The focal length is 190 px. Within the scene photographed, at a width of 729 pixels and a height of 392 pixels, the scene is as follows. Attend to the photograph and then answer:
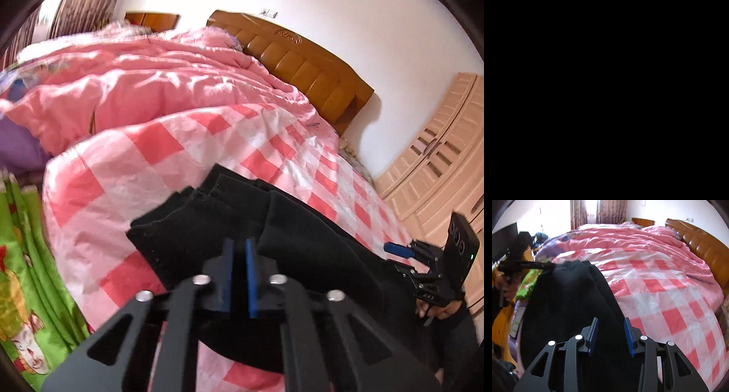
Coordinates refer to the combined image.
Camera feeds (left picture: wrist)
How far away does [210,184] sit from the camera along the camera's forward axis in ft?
0.62

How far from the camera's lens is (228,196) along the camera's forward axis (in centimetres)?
16.6

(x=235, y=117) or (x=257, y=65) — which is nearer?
(x=235, y=117)

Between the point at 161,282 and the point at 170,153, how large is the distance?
139 millimetres

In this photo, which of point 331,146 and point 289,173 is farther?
point 331,146

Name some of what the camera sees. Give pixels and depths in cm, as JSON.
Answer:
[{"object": "pants", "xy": [212, 223], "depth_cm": 13.9}]

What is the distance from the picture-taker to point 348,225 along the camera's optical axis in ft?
0.93

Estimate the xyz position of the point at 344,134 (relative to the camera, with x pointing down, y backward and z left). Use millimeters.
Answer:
(-630, -1538, -1003)

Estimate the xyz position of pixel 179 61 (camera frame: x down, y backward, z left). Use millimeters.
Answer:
(-548, -559, 244)

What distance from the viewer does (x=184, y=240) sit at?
123 millimetres

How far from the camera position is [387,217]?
424 mm

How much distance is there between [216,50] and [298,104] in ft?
1.98

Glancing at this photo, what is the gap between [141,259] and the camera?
12.2 cm

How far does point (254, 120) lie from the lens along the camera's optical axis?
0.35 m

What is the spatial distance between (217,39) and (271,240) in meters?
1.51

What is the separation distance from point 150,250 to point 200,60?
0.94 meters

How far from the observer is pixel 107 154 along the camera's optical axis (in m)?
0.15

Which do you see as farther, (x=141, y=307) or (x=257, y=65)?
(x=257, y=65)
